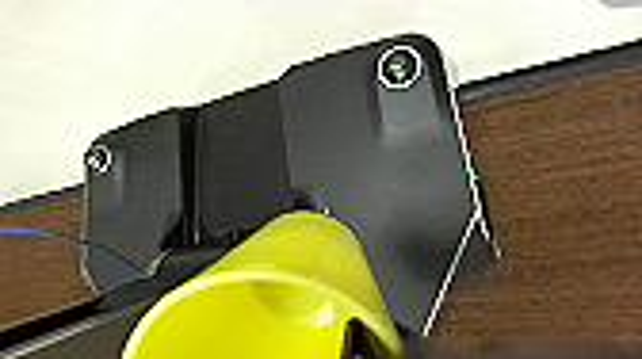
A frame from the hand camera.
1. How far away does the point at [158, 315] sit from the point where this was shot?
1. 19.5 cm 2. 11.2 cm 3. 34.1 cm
2. 11.2 cm
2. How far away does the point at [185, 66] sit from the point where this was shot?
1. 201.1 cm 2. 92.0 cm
2. 92.0 cm
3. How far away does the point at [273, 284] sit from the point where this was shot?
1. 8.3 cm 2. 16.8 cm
2. 16.8 cm
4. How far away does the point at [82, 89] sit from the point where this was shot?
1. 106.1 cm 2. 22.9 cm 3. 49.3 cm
1. 106.1 cm
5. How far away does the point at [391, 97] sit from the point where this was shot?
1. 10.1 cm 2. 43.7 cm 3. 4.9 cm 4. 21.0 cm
2. 43.7 cm
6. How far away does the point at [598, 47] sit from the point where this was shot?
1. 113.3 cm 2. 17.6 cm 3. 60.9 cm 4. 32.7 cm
3. 60.9 cm
